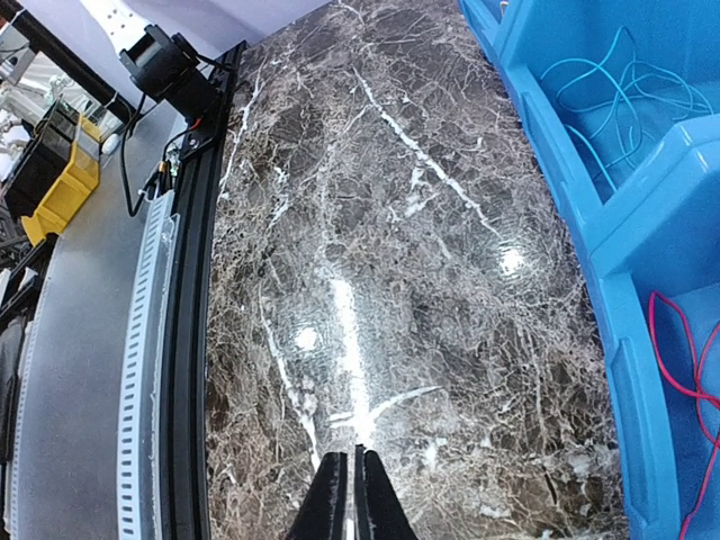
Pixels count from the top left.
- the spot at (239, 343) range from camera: 29 centimetres
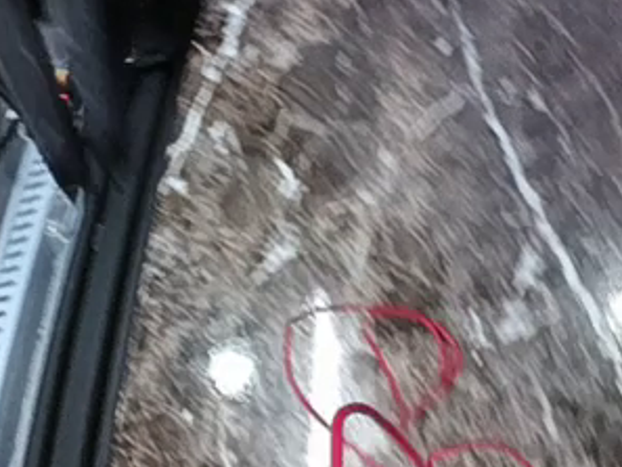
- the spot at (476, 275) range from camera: 31 centimetres
